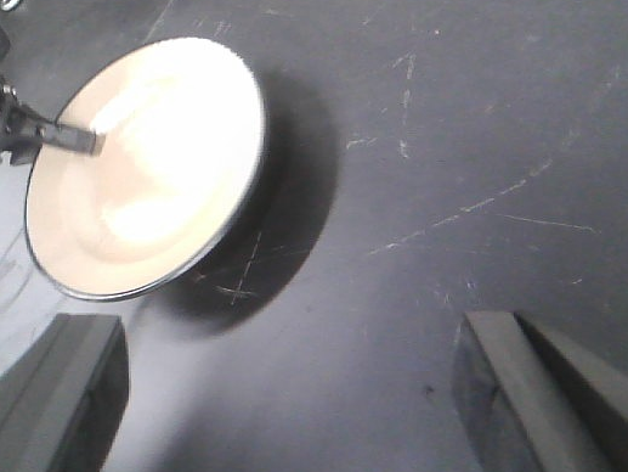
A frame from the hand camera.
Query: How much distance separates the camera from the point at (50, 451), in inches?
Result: ~3.1 inches
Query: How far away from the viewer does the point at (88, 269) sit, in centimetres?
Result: ~44.6 centimetres
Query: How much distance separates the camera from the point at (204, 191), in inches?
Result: ~17.5 inches
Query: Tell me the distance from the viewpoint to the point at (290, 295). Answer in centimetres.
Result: ~40.6 centimetres
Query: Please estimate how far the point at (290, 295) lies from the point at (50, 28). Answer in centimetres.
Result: ~53.6 centimetres
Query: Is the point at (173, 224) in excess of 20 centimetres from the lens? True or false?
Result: true
